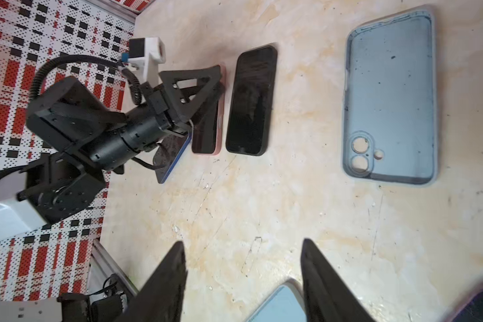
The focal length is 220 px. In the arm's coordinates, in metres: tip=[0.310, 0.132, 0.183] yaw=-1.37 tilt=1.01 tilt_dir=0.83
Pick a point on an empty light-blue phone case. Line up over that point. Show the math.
Empty light-blue phone case: at (390, 96)
Where the gripper would land: (358, 222)
Offset right in the picture ≈ 0.046 m
Offset up in the picture ≈ 0.109 m
Picture right, in the arm's axes = (cos(yaw), sin(yaw)) = (cos(-1.37), sin(-1.37)) = (0.199, -0.980)
Picture up, in the arm's axes = (-sin(yaw), cos(yaw)) = (0.980, 0.199)
Move = offset right × picture right + offset up × picture up = 0.046 × (0.199, -0.980) + 0.109 × (0.980, 0.199) = (0.116, -0.023) m
New position = tip + move = (0.310, 0.132) + (0.116, -0.023) = (0.426, 0.109) m
Length of the move = √(0.116² + (-0.023)²) = 0.118 m
Lined up before the move (within 0.02 m)? 0.118 ≥ 0.02, so no
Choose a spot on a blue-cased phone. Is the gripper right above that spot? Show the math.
Blue-cased phone: at (173, 154)
Where the gripper would land: (358, 222)
Offset right in the picture ≈ -0.330 m
Offset up in the picture ≈ 0.102 m
Picture right, in the arm's axes = (cos(yaw), sin(yaw)) = (cos(-1.37), sin(-1.37)) = (0.199, -0.980)
Picture up, in the arm's axes = (-sin(yaw), cos(yaw)) = (0.980, 0.199)
Move = offset right × picture right + offset up × picture up = -0.330 × (0.199, -0.980) + 0.102 × (0.980, 0.199) = (0.034, 0.344) m
New position = tip + move = (0.310, 0.132) + (0.034, 0.344) = (0.344, 0.476) m
Length of the move = √(0.034² + 0.344²) = 0.346 m
Lined up (within 0.02 m)? 0.346 ≥ 0.02, so no
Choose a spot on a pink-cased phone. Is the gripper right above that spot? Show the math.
Pink-cased phone: at (208, 126)
Where the gripper would land: (358, 222)
Offset right in the picture ≈ -0.218 m
Offset up in the picture ≈ 0.133 m
Picture right, in the arm's axes = (cos(yaw), sin(yaw)) = (cos(-1.37), sin(-1.37)) = (0.199, -0.980)
Picture up, in the arm's axes = (-sin(yaw), cos(yaw)) = (0.980, 0.199)
Move = offset right × picture right + offset up × picture up = -0.218 × (0.199, -0.980) + 0.133 × (0.980, 0.199) = (0.087, 0.240) m
New position = tip + move = (0.310, 0.132) + (0.087, 0.240) = (0.397, 0.372) m
Length of the move = √(0.087² + 0.240²) = 0.255 m
Lined up (within 0.02 m)? 0.255 ≥ 0.02, so no
